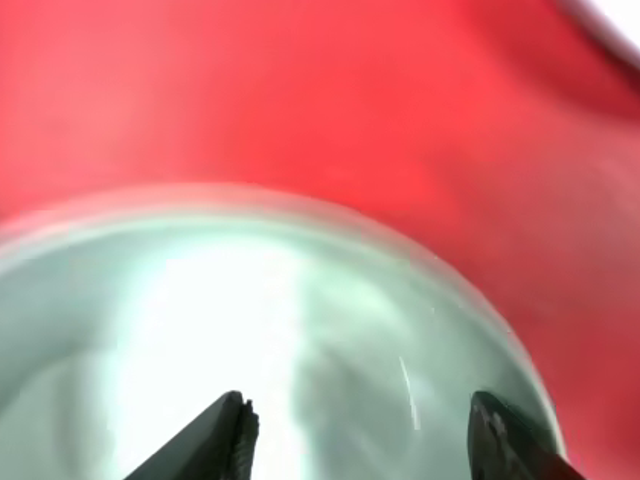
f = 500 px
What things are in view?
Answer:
Pale round dish, red surface, dark gripper tips, edge of another pale object
What is the direct line distance between the spot at (567, 28) and the spot at (534, 307) (inches)?
Answer:
2.9
Is it more than 2.5 inches from the camera to the bowl at pixel (255, 346)? (Y/N)
Answer:
Y
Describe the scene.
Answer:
A blurry close-up looks down into a pale, greenish-white round dish with a bright glare inside it. It rests on a red surface, and the edge of another pale object shows in the top right corner. Two dark gripper tips reach in from the bottom of the view.
Please compute the straight-line distance between the bowl at pixel (255, 346) and the spot at (550, 276). (in inches)
Answer:
3.2
